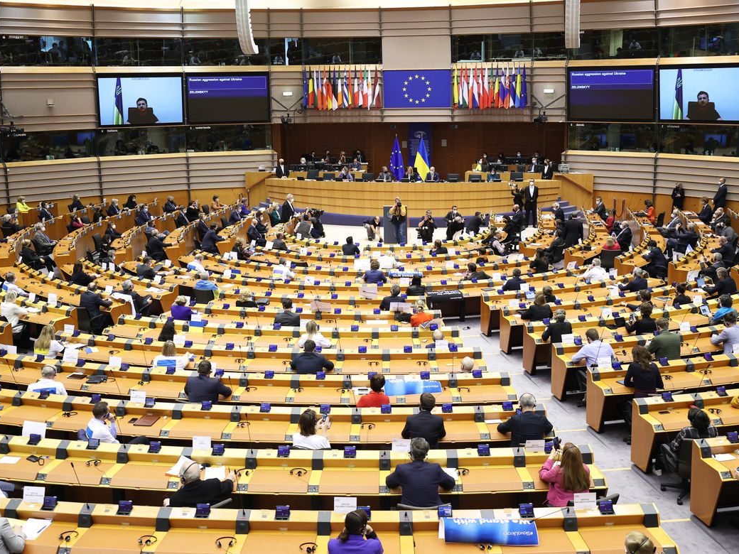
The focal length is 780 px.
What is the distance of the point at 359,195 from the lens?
1281 inches

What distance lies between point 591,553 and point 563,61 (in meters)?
29.8

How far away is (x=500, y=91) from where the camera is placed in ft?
114

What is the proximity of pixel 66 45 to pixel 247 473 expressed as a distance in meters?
29.1

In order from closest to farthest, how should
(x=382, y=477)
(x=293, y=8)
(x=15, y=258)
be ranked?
(x=382, y=477) → (x=15, y=258) → (x=293, y=8)

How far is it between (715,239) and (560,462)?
668 inches

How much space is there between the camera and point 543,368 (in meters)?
15.7

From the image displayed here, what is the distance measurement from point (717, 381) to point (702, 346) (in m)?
1.91

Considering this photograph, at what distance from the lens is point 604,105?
33246mm

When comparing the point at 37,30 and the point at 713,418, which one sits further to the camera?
the point at 37,30

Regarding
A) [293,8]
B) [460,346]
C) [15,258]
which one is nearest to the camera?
[460,346]

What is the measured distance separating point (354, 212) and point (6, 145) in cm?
1465

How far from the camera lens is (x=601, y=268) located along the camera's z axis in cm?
1953

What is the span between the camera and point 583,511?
823cm

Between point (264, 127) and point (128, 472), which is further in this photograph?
point (264, 127)

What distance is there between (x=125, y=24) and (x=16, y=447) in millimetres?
27847

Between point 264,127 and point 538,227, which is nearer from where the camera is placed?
point 538,227

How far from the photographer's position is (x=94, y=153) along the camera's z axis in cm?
3462

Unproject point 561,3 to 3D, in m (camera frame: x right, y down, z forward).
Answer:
(8.29, -11.81, 33.62)

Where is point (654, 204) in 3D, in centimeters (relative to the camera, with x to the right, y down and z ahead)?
(1209, -309, 3306)

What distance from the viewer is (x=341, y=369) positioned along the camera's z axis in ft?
42.8

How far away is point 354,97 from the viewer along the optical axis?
118 feet

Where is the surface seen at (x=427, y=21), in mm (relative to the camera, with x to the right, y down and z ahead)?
(2611, -11513, 35132)
